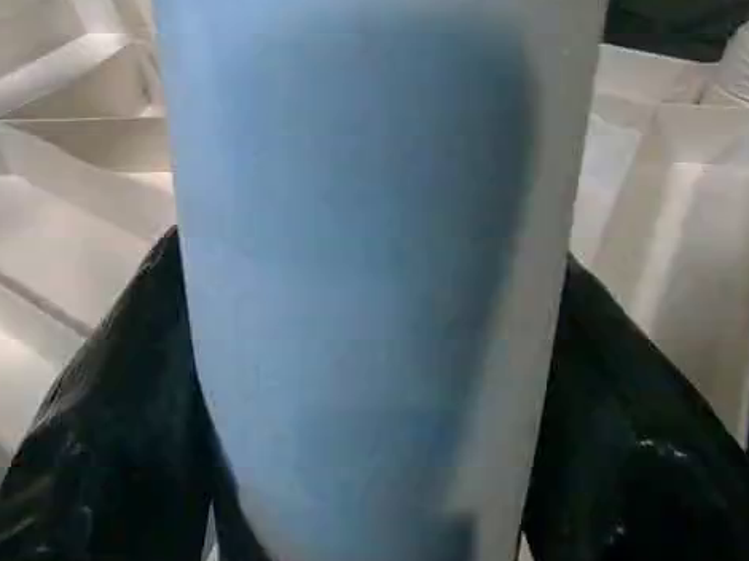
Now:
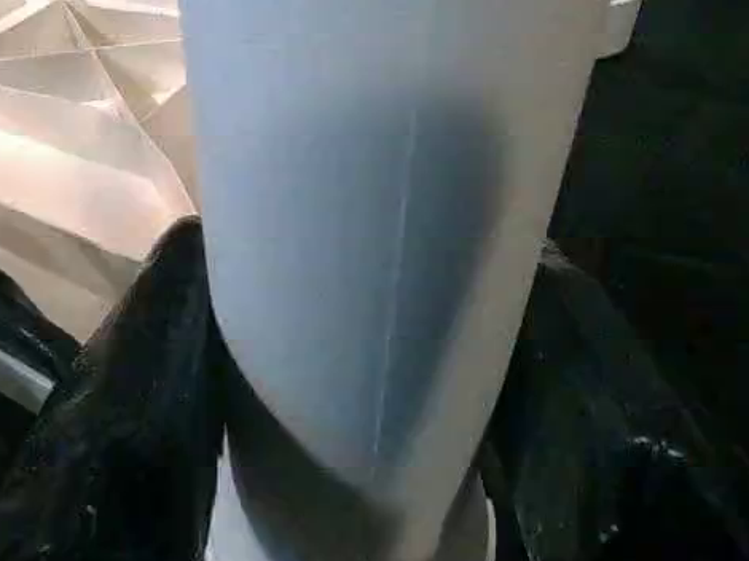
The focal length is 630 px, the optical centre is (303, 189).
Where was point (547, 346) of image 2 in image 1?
on the gripper
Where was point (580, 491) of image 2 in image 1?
on the gripper
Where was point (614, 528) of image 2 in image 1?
on the gripper
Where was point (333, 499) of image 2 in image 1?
out of view
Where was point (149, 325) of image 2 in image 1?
on the gripper
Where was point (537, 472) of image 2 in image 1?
on the gripper
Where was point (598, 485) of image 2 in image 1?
on the gripper
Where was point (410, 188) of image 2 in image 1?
moved
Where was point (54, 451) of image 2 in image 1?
on the gripper
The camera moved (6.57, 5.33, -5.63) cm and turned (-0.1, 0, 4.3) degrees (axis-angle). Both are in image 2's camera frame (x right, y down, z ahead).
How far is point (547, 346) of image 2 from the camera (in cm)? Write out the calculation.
Same point in image 1: it moves with the camera, so can't triangulate
Depth by eye: about 6.9 cm
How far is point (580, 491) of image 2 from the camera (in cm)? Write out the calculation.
Same point in image 1: it moves with the camera, so can't triangulate
Depth by eye: about 6.3 cm
